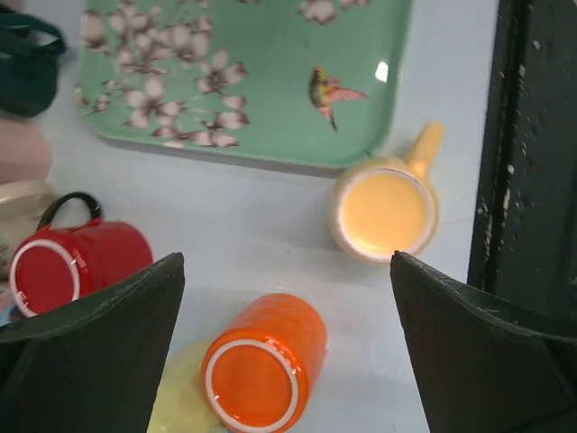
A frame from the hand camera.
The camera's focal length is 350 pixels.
Relative to the gripper, is the red mug at (60, 265) on the left? Answer: Yes.
Along the line the hand is pointing, how far ahead of the fingertips does the yellow ceramic mug at (385, 205) lie, in centimeters? Answer: 5.5
How far should the hand move laterally to line up with the yellow ceramic mug at (385, 205), in centimeters? Positive means left. Answer: -5.7
Sideways distance, fingertips to the orange mug at (261, 367), in centimeters? Positive means left. Answer: 1.9
